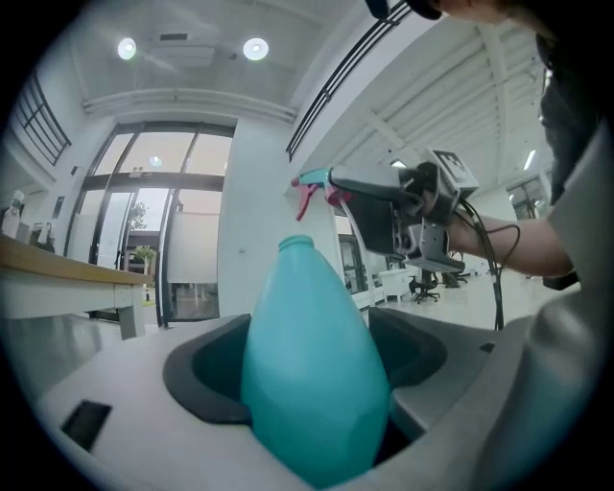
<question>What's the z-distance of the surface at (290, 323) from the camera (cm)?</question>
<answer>6.4 cm from the camera.</answer>
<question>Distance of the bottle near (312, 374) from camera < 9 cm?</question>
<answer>Yes.</answer>
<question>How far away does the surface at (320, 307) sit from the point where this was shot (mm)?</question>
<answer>I'd estimate 69 mm.</answer>
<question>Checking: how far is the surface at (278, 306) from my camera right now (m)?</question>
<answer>Estimated at 0.072 m.</answer>
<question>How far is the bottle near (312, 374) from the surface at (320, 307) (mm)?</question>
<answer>Roughly 31 mm.</answer>
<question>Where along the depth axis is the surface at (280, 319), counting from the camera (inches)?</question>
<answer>Somewhere near 2.6 in.</answer>
